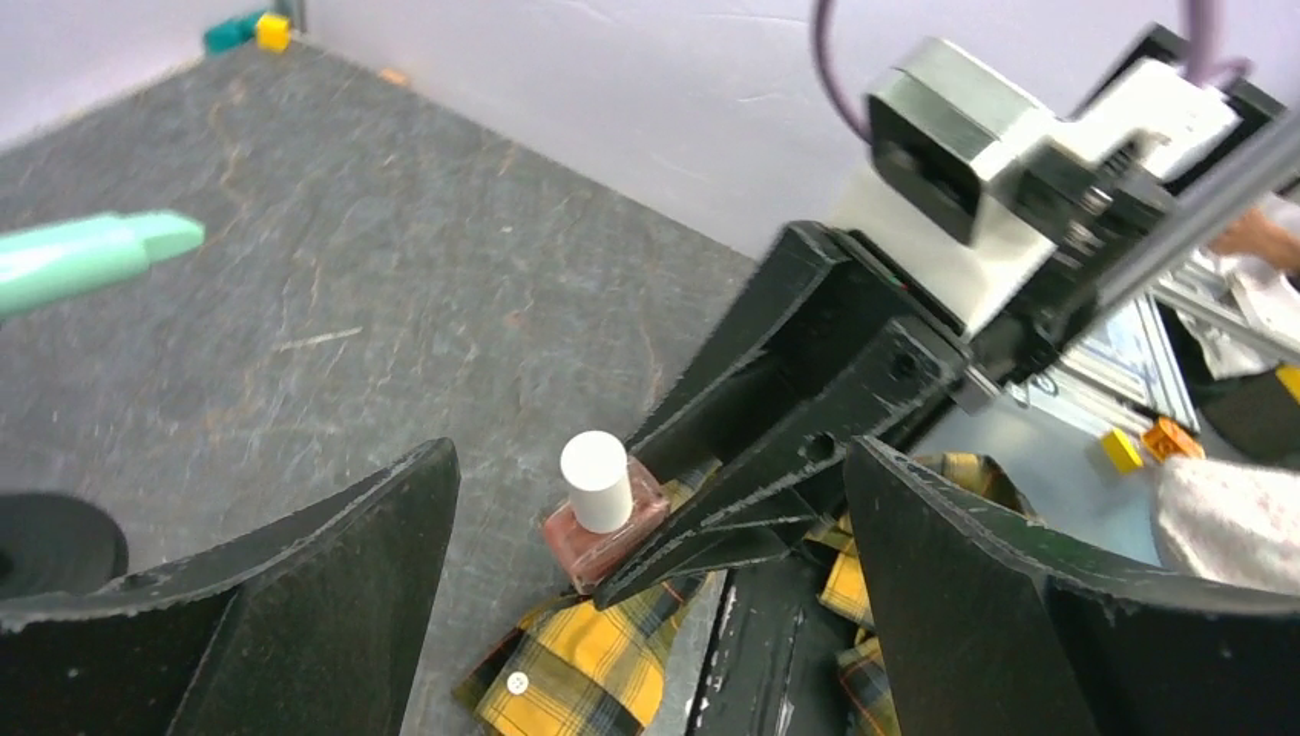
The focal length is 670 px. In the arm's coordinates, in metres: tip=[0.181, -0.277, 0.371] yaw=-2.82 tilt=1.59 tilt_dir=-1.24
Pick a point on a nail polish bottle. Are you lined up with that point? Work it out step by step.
Nail polish bottle: at (603, 522)
Where the gripper would land, going straight down: (622, 510)
Gap right in the picture ≈ -0.003 m
Gap up in the picture ≈ -0.001 m
Picture right, in the arm's axes = (cos(yaw), sin(yaw)) = (cos(-2.82), sin(-2.82)) = (-0.949, -0.316)
Picture up, in the arm's axes = (-sin(yaw), cos(yaw)) = (0.316, -0.949)
Move = gap right × picture right + gap up × picture up = -0.003 × (-0.949, -0.316) + (-0.001) × (0.316, -0.949) = (0.003, 0.002) m
Target = tip + move = (0.181, -0.277) + (0.003, 0.002) = (0.184, -0.275) m
Length of the move = √(0.003² + 0.002²) = 0.004 m
Lined up (within 0.02 m)? 0.004 < 0.02, so yes
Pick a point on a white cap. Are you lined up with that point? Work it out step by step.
White cap: at (594, 456)
Where the gripper would land, going straight down: (622, 510)
Gap right in the picture ≈ -0.011 m
Gap up in the picture ≈ 0.005 m
Picture right, in the arm's axes = (cos(yaw), sin(yaw)) = (cos(-2.82), sin(-2.82)) = (-0.949, -0.316)
Picture up, in the arm's axes = (-sin(yaw), cos(yaw)) = (0.316, -0.949)
Move = gap right × picture right + gap up × picture up = -0.011 × (-0.949, -0.316) + 0.005 × (0.316, -0.949) = (0.012, -0.001) m
Target = tip + move = (0.181, -0.277) + (0.012, -0.001) = (0.193, -0.278) m
Length of the move = √(0.012² + (-0.001)²) = 0.012 m
Lined up (within 0.02 m)? 0.012 < 0.02, so yes
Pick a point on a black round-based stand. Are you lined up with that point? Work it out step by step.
Black round-based stand: at (60, 537)
Where the gripper would land, going straight down: (622, 510)
Gap right in the picture ≈ -0.274 m
Gap up in the picture ≈ 0.100 m (measured parallel to the ground, though from here the point appears below the landing spot)
Picture right, in the arm's axes = (cos(yaw), sin(yaw)) = (cos(-2.82), sin(-2.82)) = (-0.949, -0.316)
Picture up, in the arm's axes = (-sin(yaw), cos(yaw)) = (0.316, -0.949)
Move = gap right × picture right + gap up × picture up = -0.274 × (-0.949, -0.316) + 0.100 × (0.316, -0.949) = (0.292, -0.008) m
Target = tip + move = (0.181, -0.277) + (0.292, -0.008) = (0.473, -0.285) m
Length of the move = √(0.292² + (-0.008)²) = 0.292 m
Lined up (within 0.02 m)? 0.292 ≥ 0.02, so no
